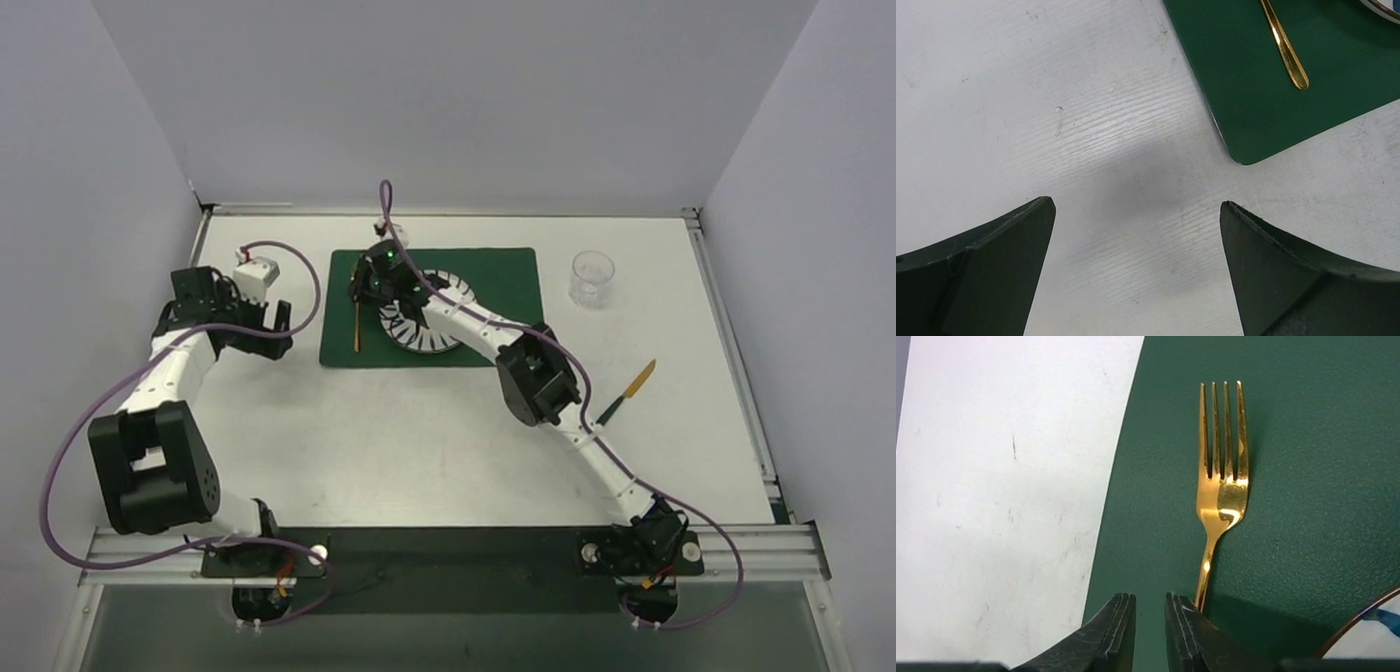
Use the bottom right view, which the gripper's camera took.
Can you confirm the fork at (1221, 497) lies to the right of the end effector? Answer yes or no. yes
